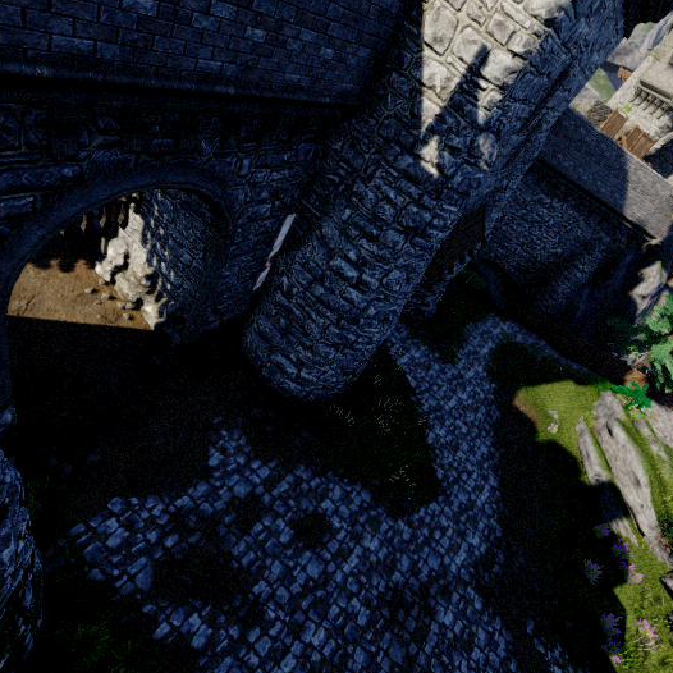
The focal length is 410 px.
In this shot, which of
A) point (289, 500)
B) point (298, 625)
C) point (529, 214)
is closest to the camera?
point (298, 625)

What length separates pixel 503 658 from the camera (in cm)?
1129

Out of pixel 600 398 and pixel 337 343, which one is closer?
pixel 337 343

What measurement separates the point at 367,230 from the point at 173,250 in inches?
223

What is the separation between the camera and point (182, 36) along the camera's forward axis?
17.6 feet

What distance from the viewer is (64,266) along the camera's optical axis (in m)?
13.7

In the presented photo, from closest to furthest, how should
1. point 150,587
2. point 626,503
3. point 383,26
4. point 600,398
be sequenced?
point 383,26, point 150,587, point 626,503, point 600,398

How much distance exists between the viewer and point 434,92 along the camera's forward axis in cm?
873

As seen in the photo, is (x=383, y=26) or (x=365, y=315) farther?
(x=365, y=315)

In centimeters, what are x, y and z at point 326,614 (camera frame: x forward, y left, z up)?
(1031, 20, -681)

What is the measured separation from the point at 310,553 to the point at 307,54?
37.5 ft

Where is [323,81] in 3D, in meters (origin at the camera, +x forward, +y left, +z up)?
(8.03, 0.25, 5.10)

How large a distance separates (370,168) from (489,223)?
939 cm

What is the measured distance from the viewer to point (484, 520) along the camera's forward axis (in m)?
14.2

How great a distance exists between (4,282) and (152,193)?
5789mm

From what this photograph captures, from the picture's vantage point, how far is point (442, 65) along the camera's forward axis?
27.7ft

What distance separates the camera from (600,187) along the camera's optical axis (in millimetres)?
21933

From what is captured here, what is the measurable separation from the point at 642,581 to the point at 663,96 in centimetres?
2686

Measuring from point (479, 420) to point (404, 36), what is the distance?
14.3m

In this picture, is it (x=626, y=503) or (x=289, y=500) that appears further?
(x=626, y=503)

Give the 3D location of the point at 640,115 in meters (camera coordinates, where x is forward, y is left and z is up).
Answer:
(25.16, -20.01, 14.53)

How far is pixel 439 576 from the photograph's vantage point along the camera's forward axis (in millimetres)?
12205

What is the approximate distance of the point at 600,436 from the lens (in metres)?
18.9
